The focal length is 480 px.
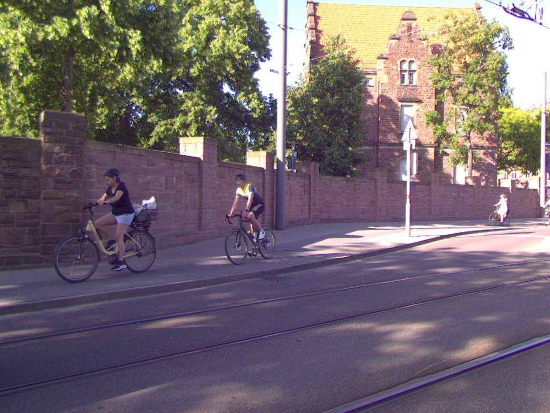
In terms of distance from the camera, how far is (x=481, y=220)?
26.4 meters

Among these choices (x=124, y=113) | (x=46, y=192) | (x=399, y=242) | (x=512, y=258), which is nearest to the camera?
(x=46, y=192)

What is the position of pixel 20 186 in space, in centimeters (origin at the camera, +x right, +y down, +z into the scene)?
(-460, -35, 871)

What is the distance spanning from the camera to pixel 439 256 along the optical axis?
11613 millimetres

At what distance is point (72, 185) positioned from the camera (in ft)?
29.8

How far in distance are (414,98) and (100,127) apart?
2697cm

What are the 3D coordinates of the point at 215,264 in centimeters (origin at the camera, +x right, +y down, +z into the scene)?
(-113, 107, 927)

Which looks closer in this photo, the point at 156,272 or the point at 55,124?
the point at 156,272

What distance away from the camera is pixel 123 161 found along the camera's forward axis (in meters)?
10.2

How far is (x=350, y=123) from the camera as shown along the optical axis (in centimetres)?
2632

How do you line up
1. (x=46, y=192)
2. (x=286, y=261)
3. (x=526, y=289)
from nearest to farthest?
1. (x=526, y=289)
2. (x=46, y=192)
3. (x=286, y=261)

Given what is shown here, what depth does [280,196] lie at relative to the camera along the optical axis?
17.0 m

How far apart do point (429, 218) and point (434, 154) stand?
19947 mm

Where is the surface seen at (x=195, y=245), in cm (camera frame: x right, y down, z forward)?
(-191, 89, 1149)

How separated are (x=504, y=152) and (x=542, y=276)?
6033cm

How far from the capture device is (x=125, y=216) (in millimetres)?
8531

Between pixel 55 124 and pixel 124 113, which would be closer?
pixel 55 124

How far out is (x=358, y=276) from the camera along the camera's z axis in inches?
348

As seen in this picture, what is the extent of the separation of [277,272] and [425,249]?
18.0 ft

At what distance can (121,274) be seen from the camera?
802 centimetres

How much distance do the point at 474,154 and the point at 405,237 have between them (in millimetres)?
27276

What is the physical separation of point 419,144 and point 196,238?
34615 mm

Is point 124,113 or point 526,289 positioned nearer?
point 526,289
